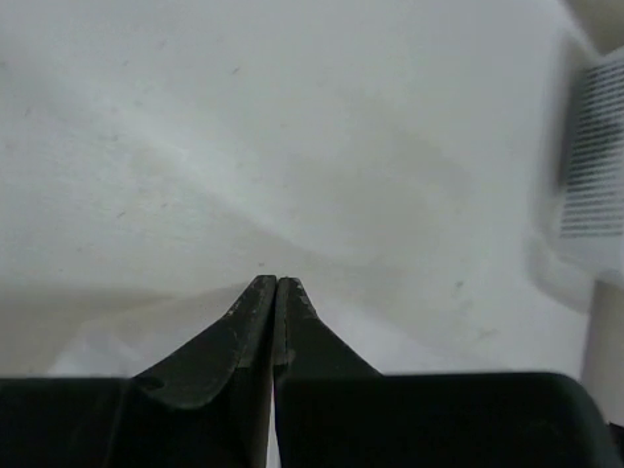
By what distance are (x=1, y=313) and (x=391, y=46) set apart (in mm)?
375

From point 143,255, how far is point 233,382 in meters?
0.256

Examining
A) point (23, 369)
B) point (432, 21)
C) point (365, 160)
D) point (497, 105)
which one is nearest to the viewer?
point (23, 369)

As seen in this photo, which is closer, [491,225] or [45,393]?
[45,393]

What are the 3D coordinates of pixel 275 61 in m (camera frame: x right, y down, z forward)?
(-0.027, -0.127, 0.376)

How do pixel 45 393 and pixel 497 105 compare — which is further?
pixel 497 105

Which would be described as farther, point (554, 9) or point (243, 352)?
point (554, 9)

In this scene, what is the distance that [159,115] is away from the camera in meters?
0.317

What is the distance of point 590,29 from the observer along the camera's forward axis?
0.763m

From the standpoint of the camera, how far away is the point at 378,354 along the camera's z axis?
0.467 meters

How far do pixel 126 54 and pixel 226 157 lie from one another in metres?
0.091

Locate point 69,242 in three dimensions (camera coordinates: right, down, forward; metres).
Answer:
(-0.136, 0.005, 0.283)

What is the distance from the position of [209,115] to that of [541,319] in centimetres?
54.8

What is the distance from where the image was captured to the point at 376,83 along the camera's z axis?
0.453m

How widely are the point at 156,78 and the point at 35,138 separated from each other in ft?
0.271

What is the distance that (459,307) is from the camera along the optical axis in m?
0.555

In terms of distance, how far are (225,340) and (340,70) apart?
1.196ft

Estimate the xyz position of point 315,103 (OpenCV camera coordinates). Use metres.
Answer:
(0.002, -0.102, 0.405)

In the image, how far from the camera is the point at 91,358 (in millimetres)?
293

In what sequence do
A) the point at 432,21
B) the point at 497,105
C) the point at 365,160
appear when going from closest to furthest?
the point at 365,160, the point at 432,21, the point at 497,105

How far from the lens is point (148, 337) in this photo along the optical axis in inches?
12.47

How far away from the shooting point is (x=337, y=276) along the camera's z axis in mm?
428

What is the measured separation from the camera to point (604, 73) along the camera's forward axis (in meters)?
0.701
